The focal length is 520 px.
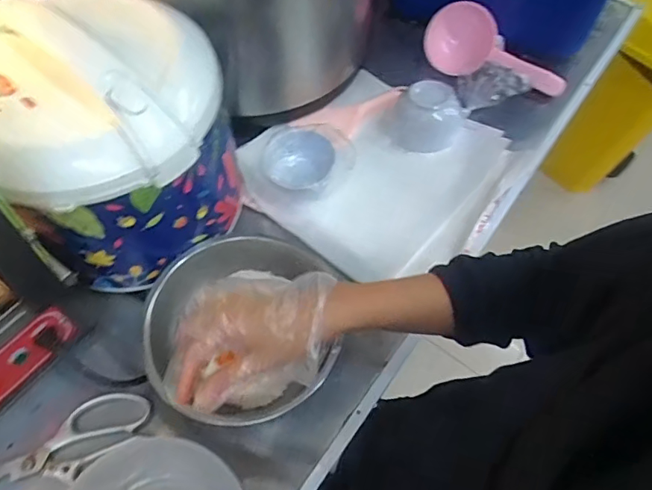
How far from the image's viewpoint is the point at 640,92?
1.413 m

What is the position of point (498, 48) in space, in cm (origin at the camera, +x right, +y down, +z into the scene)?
(26.2, -29.8, 80.7)

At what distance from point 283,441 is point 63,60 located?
1.337 ft

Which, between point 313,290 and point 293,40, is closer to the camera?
point 313,290

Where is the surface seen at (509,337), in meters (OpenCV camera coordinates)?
(0.160, 0.080, 0.454)

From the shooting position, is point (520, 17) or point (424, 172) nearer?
point (424, 172)

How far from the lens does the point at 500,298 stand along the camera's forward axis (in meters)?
0.447

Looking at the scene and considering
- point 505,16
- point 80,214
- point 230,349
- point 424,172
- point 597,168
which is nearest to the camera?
point 230,349

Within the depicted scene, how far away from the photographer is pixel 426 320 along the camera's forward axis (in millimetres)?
426

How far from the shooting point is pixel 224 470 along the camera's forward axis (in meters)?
0.493

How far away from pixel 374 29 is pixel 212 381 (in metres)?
0.575

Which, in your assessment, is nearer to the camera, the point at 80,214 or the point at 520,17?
the point at 80,214

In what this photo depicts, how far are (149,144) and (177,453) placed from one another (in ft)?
0.967

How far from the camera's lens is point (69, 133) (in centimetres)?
44.3

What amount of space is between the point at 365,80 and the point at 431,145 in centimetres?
17.2

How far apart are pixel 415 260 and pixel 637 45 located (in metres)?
1.074

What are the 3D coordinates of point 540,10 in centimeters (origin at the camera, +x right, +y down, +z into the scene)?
(35.7, -38.9, 88.9)

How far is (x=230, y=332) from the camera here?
1.255 feet

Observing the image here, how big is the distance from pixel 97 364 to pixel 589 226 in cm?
223.1

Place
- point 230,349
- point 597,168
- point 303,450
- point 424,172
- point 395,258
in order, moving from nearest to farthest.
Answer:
point 230,349 < point 303,450 < point 395,258 < point 424,172 < point 597,168

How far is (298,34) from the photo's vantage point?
65.7cm

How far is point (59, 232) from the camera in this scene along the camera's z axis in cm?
47.5

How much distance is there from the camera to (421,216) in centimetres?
65.5
